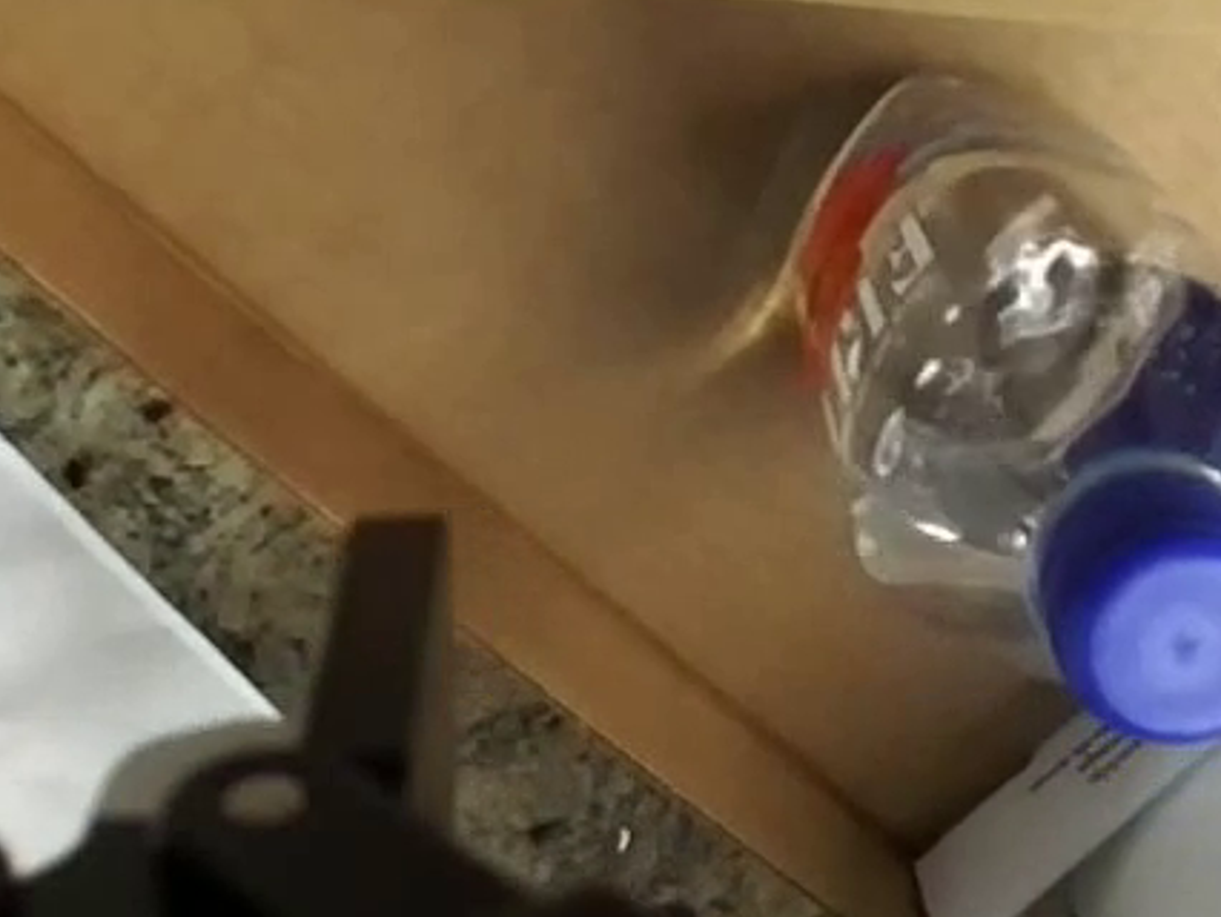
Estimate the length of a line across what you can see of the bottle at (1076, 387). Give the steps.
Physical size: about 6.9 cm
Opposite edges: (937, 616), (1178, 222)
Size in pixels = sqrt((1178 - 937)^2 + (616 - 222)^2) = 462 px
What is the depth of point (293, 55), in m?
0.408
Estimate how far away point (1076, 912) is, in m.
0.468
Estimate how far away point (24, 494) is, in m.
0.388
